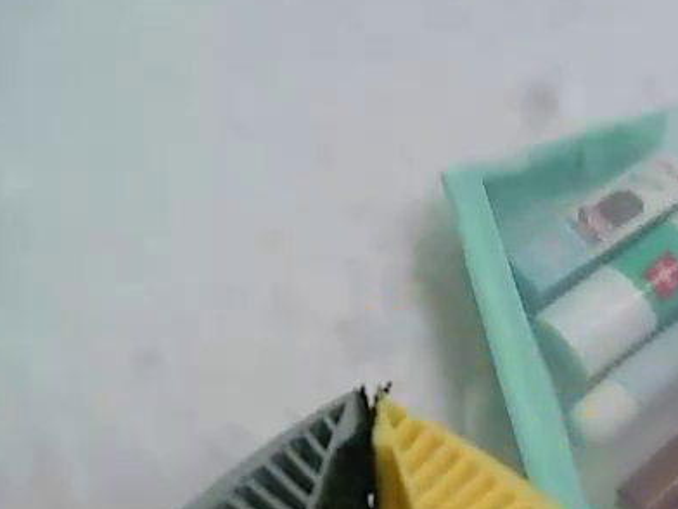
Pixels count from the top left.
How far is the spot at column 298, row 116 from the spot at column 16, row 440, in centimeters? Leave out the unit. 12.2
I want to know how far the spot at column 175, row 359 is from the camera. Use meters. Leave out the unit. 0.215
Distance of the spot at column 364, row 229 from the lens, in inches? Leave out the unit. 8.6
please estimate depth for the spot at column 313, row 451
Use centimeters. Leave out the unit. 11.0
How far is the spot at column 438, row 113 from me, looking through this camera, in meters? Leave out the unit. 0.233
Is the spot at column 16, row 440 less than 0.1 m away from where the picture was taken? no
